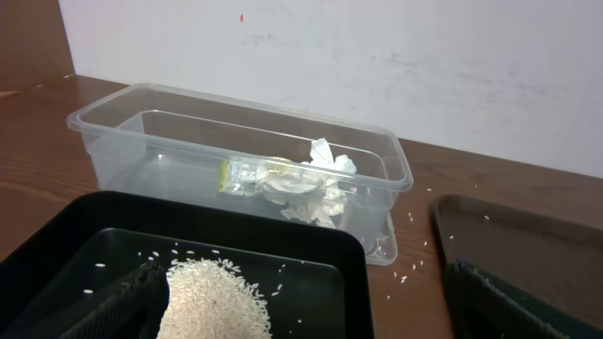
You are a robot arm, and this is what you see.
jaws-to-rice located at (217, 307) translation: left 7.0 centimeters, down 14.0 centimeters and forward 10.4 centimeters
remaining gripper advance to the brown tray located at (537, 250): 22.6 centimeters
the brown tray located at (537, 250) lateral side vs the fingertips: right
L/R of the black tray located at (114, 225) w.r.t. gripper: left
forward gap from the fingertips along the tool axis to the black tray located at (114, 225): 17.4 centimeters
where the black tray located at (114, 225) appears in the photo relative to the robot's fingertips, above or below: above
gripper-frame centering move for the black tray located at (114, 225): left 18.7 centimeters and down 11.0 centimeters
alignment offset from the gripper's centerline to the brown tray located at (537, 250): right 29.3 centimeters and down 18.5 centimeters
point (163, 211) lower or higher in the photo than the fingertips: higher
